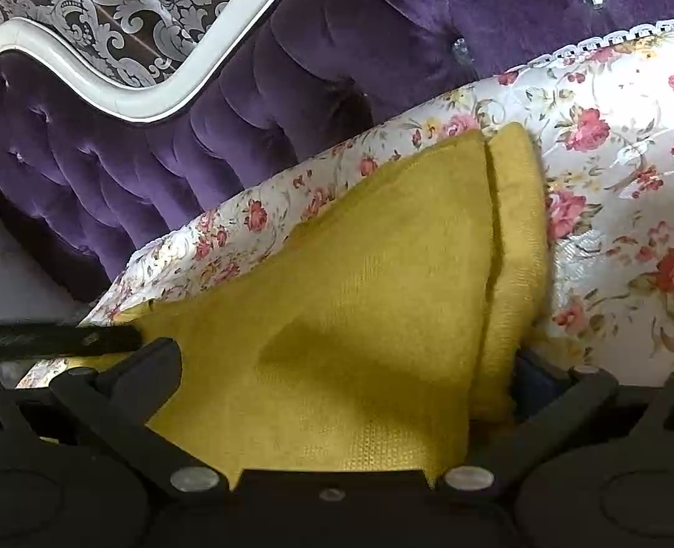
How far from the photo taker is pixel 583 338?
11.9 centimetres

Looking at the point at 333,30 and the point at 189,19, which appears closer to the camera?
the point at 333,30

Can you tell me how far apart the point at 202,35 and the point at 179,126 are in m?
0.109

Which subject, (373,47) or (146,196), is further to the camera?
(146,196)

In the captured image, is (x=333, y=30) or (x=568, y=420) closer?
(x=568, y=420)

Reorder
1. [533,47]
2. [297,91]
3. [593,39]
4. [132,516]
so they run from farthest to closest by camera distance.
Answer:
1. [297,91]
2. [533,47]
3. [593,39]
4. [132,516]

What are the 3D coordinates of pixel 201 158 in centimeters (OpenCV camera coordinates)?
(-15.1, -12.7, 49.3)

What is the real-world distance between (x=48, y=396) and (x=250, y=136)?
0.379 meters

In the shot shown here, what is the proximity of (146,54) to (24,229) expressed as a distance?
1.326 feet

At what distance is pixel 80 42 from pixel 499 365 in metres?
0.636

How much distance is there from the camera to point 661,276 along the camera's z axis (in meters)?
0.114

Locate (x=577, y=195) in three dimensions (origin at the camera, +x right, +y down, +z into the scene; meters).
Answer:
(0.092, -0.028, 0.159)

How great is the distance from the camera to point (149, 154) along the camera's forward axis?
1.813 feet

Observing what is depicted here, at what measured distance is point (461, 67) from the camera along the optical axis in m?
0.265

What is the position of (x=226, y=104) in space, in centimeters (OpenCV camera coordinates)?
(-10.7, -16.1, 41.6)

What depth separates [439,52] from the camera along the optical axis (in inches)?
10.47

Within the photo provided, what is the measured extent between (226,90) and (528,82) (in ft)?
0.952

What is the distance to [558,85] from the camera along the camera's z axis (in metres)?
0.195

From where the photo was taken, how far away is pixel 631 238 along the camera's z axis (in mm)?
130

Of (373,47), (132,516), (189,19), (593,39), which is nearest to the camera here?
(132,516)

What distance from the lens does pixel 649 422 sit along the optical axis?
0.065 meters

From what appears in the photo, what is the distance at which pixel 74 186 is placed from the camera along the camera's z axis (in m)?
0.639

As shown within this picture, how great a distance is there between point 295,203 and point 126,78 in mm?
402
